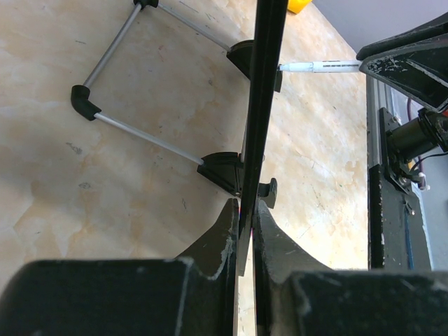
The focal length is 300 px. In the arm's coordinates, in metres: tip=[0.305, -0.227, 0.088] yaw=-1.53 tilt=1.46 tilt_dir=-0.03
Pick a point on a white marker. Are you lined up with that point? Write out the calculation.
White marker: at (325, 66)
Spot straight below the gripper: (176, 250)
Error right in the picture ≈ 0.077 m
Error up in the picture ≈ 0.153 m
Picture right, in the arm's axes = (cos(yaw), sin(yaw)) = (cos(-1.53), sin(-1.53)) = (0.041, -0.999)
Picture up, in the arm's axes = (-sin(yaw), cos(yaw)) = (0.999, 0.041)
Move = error right × picture right + error up × picture up = 0.077 × (0.041, -0.999) + 0.153 × (0.999, 0.041) = (0.156, -0.071) m
New position = tip + move = (0.305, -0.227) + (0.156, -0.071) = (0.461, -0.298) m
Distance to move = √(0.156² + (-0.071)²) = 0.171 m
Lined up (within 0.02 m)? 0.171 ≥ 0.02, so no
